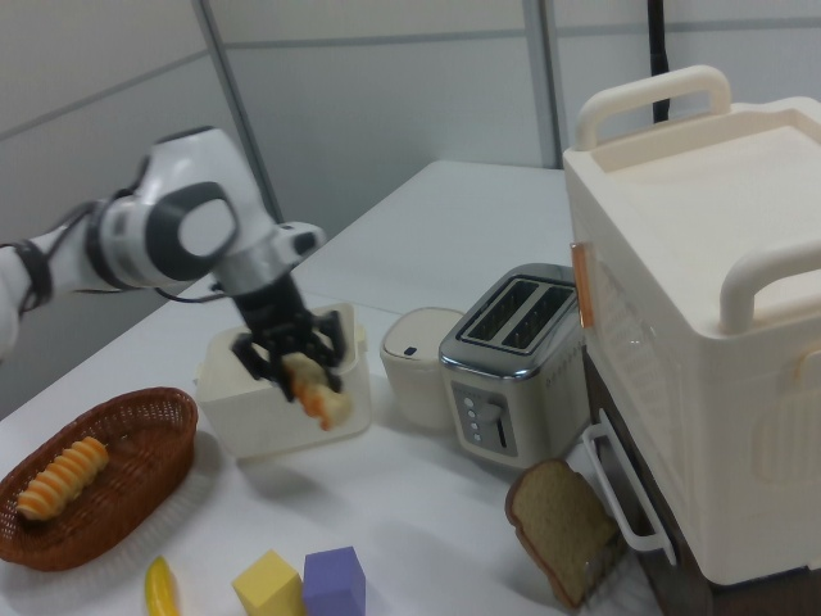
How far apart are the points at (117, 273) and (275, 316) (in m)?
0.18
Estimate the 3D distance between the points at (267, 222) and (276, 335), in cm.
14.3
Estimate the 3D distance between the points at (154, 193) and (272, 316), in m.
0.20
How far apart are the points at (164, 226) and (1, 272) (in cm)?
16.5
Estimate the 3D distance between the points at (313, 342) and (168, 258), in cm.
25.2
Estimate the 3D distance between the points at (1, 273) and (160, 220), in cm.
16.6
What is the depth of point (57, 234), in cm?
78.3
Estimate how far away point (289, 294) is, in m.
0.89
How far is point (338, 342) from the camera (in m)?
0.92
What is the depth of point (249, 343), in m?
0.95
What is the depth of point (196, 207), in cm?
75.9
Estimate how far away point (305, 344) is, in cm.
92.6
